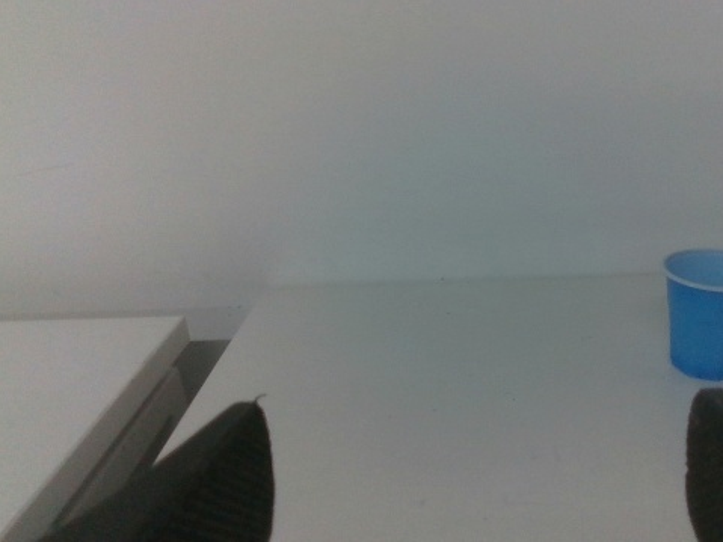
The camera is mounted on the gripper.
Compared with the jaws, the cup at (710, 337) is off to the right.
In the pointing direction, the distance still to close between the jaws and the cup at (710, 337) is 12.3 inches.
